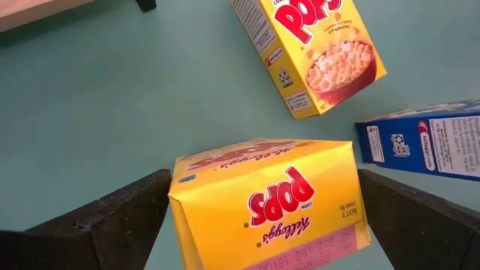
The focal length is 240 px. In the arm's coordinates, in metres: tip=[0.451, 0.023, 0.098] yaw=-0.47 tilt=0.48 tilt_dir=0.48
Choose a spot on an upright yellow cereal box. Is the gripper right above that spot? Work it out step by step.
Upright yellow cereal box: at (266, 206)
Going straight down, the gripper lands at: (264, 179)
Error right in the image ≈ -0.009 m
Error up in the image ≈ -0.006 m
Image right, in the arm's axes = (cos(yaw), sin(yaw)) = (cos(-0.47), sin(-0.47)) = (0.892, -0.453)
Image up, in the arm's axes = (-sin(yaw), cos(yaw)) = (0.453, 0.892)
Move = error right × image right + error up × image up = -0.009 × (0.892, -0.453) + (-0.006) × (0.453, 0.892) = (-0.011, -0.001) m
Target = tip + move = (0.451, 0.023) + (-0.011, -0.001) = (0.440, 0.022) m
Distance to move = √((-0.011)² + (-0.001)²) = 0.011 m
Lined up (within 0.02 m)? 0.011 < 0.02, so yes
